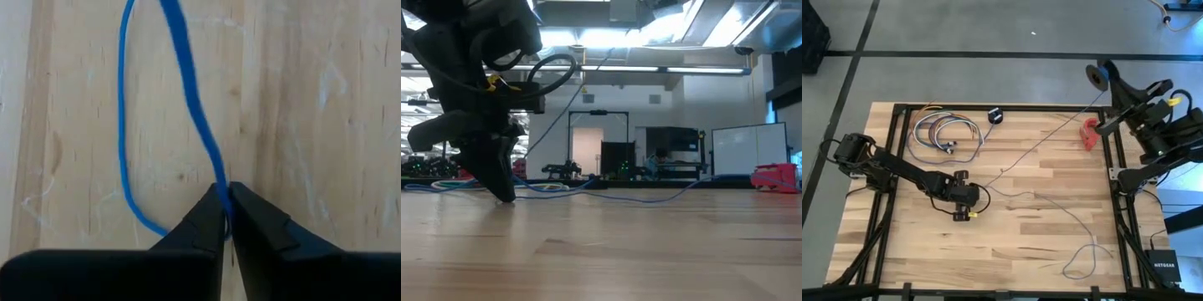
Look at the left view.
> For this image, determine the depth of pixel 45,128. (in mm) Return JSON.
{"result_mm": 126}
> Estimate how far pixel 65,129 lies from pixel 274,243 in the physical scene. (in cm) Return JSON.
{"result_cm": 10.6}
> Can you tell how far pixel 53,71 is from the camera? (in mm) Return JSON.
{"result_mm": 126}
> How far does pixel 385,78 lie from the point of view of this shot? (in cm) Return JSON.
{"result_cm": 10.1}
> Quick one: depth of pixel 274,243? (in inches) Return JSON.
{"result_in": 2.4}
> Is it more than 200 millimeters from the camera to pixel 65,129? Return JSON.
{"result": false}
